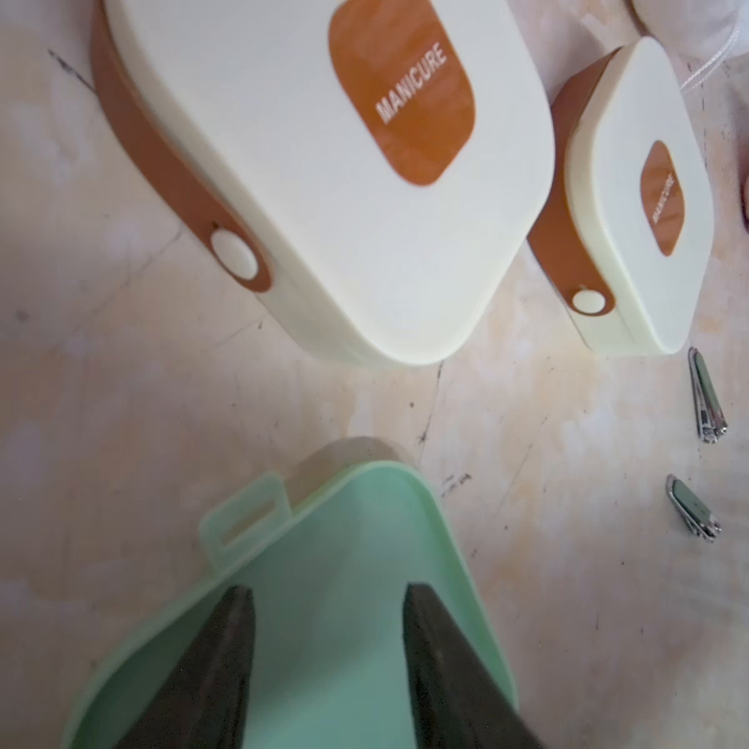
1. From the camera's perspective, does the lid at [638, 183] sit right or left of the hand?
right
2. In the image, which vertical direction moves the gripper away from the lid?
down
